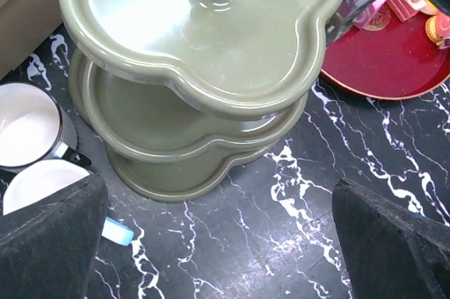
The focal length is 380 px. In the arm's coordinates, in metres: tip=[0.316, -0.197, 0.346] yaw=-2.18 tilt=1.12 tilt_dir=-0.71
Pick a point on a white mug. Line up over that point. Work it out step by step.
White mug: at (20, 128)
Going straight down, the gripper lands at: (167, 210)
Error right in the picture ≈ -0.156 m
Error up in the picture ≈ 0.078 m
Picture right, in the arm's axes = (cos(yaw), sin(yaw)) = (cos(-2.18), sin(-2.18)) = (-0.572, -0.820)
Picture up, in the arm's axes = (-sin(yaw), cos(yaw)) = (0.820, -0.572)
Move = error right · picture right + error up · picture up = -0.156 · (-0.572, -0.820) + 0.078 · (0.820, -0.572) = (0.153, 0.083) m
New position = tip + move = (0.316, -0.197) + (0.153, 0.083) = (0.469, -0.114) m
Distance to move = √(0.153² + 0.083²) = 0.174 m
Already lined up (within 0.02 m)? 0.174 ≥ 0.02, so no
